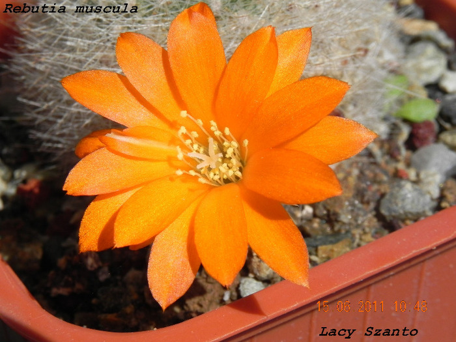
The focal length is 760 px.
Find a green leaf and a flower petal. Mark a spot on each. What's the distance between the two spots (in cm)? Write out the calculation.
Green leaf: pixel (418, 110), depth ~ 11.7 cm
Flower petal: pixel (196, 58), depth ~ 8.1 cm
Difference across the image ~ 3.3 cm
Depth difference = 11.7 - 8.1 = 3.6 cm
Distance = sqrt(difference across the image**2 + depth difference**2) = sqrt(3.3**2 + 3.6**2) = 4.9 cm
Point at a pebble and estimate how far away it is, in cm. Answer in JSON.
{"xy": [406, 202], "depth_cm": 10.5}
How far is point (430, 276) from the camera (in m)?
0.091
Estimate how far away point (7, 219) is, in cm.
10.8
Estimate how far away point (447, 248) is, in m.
0.090
